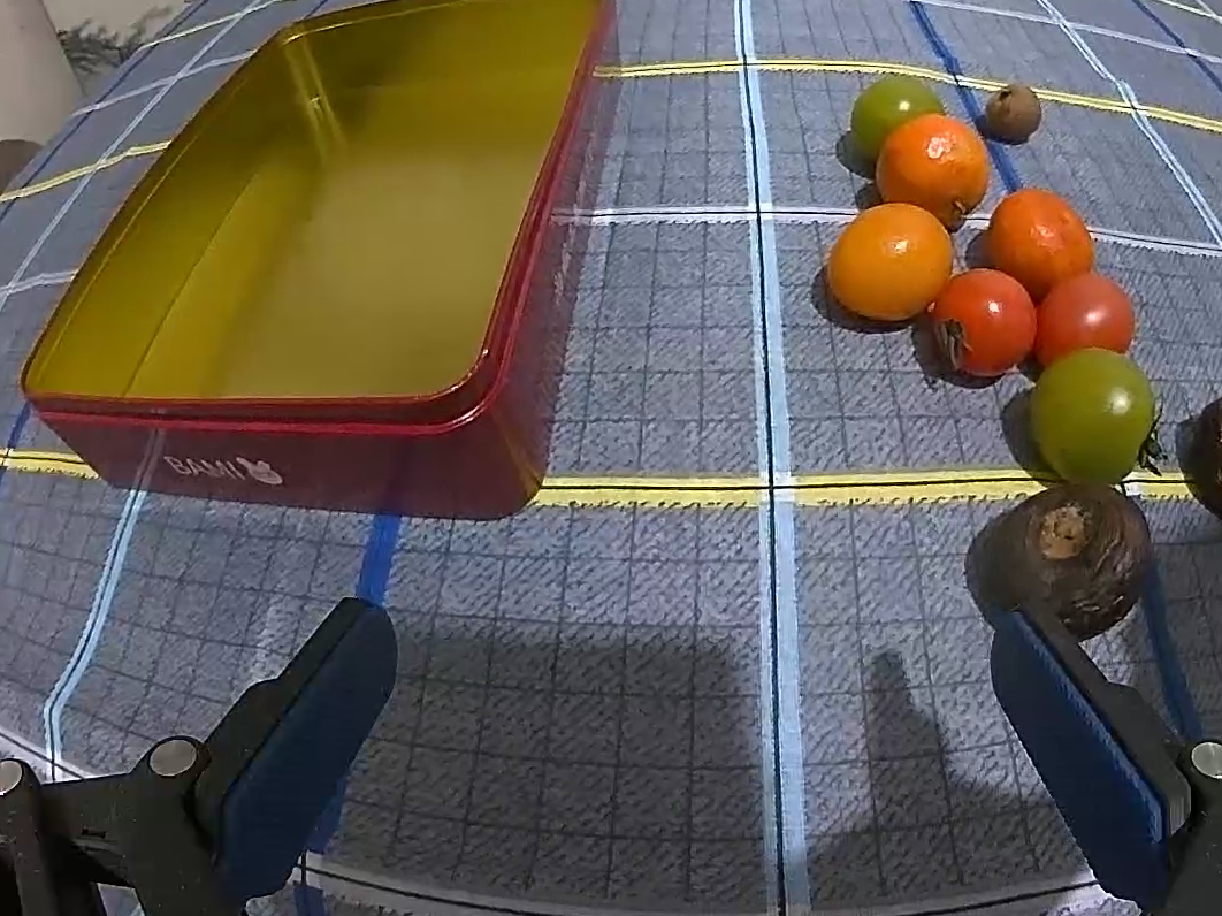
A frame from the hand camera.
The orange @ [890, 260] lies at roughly 0.191 m from the camera.
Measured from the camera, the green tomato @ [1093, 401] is 0.156 m away.
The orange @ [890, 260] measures 0.033 m across.
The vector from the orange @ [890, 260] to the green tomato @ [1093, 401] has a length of 0.069 m.
